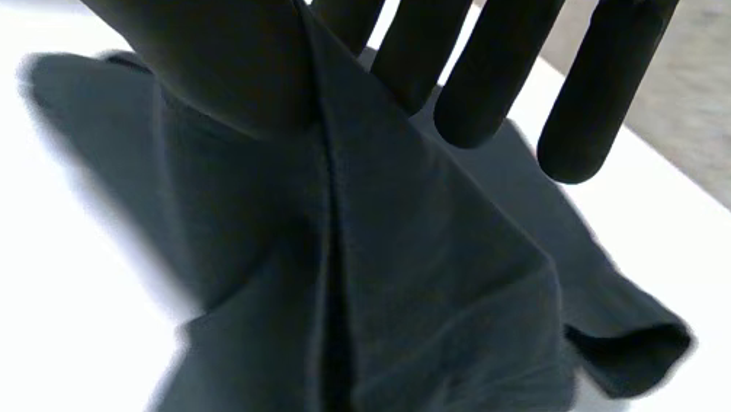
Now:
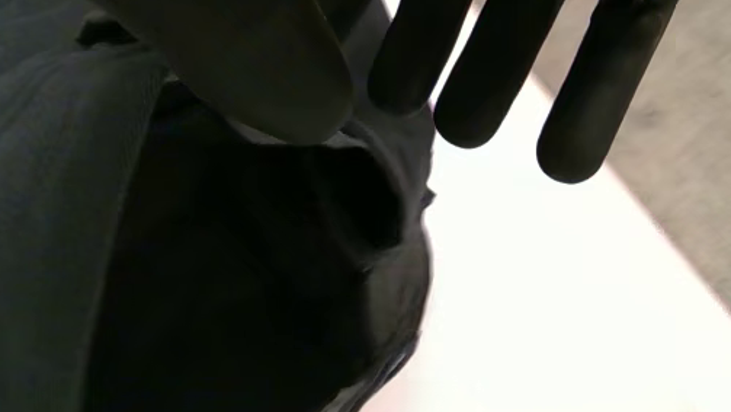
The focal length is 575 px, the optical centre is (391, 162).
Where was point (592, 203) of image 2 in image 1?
[724, 243]
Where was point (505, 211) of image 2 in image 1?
[641, 259]
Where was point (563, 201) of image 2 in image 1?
[695, 244]
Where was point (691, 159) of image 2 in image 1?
out of view
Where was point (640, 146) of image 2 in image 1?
out of view
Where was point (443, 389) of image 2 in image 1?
out of view
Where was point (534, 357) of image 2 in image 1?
[711, 407]
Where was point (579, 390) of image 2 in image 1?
out of view
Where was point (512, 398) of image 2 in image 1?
out of view
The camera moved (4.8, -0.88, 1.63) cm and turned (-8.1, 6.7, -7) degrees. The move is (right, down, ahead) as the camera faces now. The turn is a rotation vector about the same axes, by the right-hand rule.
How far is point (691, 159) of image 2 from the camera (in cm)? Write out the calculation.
Same point in image 1: out of view, so can't triangulate
Depth by eye: about 61.2 cm
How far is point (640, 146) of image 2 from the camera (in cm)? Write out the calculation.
Same point in image 1: out of view, so can't triangulate
Depth by eye: about 64.1 cm
